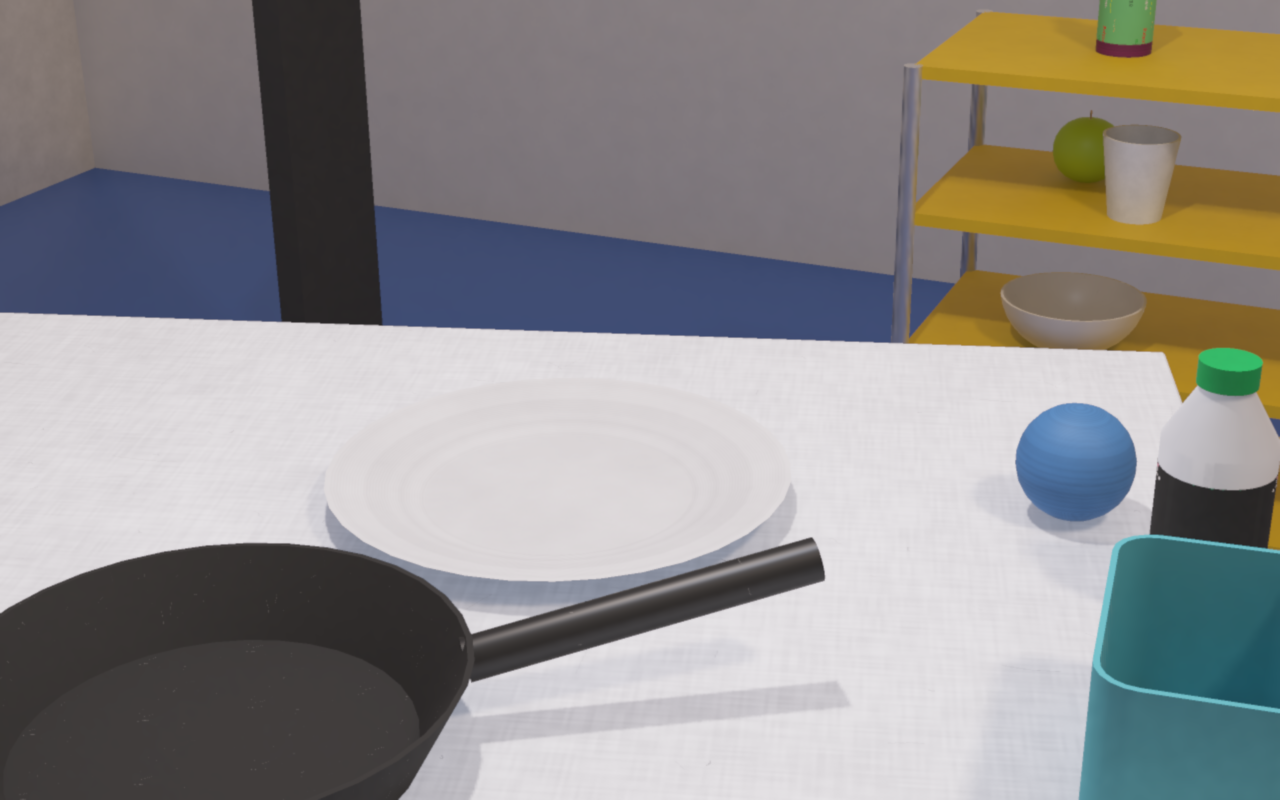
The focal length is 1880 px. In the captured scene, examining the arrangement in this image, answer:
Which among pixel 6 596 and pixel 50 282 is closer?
pixel 6 596

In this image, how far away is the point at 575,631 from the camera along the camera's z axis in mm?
862

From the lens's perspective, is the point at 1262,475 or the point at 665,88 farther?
the point at 665,88

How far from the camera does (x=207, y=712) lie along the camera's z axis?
0.882 meters

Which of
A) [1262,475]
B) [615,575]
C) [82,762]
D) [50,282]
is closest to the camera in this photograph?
[82,762]

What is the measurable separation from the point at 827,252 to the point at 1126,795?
340.7 centimetres

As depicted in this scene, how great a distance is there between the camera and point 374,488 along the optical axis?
1080 millimetres

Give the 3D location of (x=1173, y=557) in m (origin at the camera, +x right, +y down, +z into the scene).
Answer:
(0.245, 0.072, 0.860)

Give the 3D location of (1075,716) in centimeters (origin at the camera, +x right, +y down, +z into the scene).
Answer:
(20.4, 14.8, 87.8)

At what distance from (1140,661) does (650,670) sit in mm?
234

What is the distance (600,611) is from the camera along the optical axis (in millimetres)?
865

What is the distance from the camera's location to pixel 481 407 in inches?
46.45

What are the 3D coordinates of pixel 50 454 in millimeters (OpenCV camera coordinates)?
(-363, 34, 1156)

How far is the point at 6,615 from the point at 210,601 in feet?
0.330

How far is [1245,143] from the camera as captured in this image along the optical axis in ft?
12.037

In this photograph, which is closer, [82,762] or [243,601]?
[82,762]

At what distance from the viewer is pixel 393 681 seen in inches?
35.63

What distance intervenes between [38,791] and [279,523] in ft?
0.885

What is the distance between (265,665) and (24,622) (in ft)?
0.378

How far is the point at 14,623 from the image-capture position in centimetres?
88.9

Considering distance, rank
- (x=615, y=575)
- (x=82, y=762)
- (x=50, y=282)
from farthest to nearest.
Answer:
1. (x=50, y=282)
2. (x=615, y=575)
3. (x=82, y=762)

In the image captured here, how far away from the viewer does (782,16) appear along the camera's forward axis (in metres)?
3.965

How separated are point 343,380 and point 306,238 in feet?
4.319
